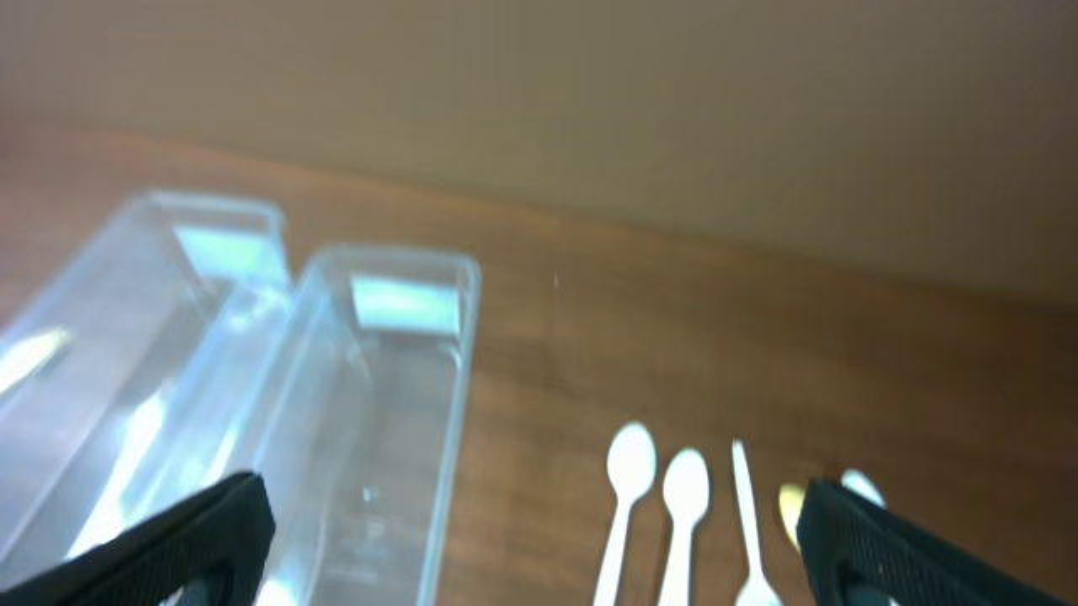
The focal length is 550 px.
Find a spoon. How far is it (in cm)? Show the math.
Position in the image: (630, 460)
Opposite edges: (620, 572), (636, 421)
Size in the image = √((636 − 620)² + (572 − 421)²) = 152 px
Real size ≈ 11.7 cm
Depth = focal length × real size ÷ size in the image = 550 × 11.7 ÷ 152 = 42.3 cm
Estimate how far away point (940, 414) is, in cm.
48.2
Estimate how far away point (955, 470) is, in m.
0.446
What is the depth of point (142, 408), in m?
0.433
